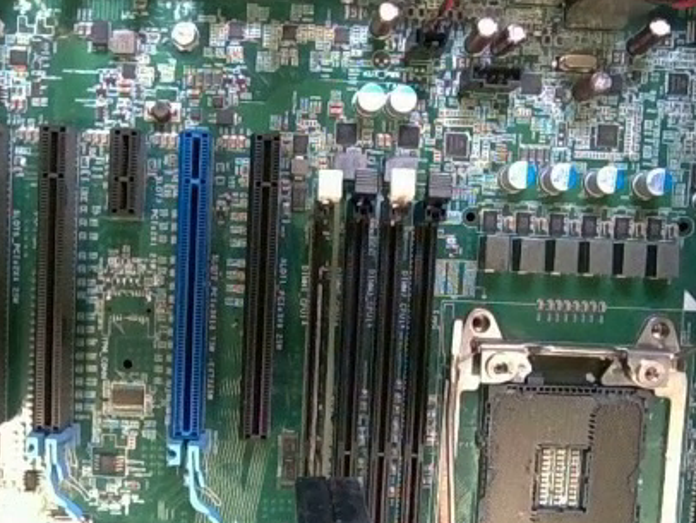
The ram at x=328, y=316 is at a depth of 20.2 cm.
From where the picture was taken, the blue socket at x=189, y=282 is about 19.3 cm away.
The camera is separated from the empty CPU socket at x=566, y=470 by 21.3 cm.
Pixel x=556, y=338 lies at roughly 21.3 cm from the camera.
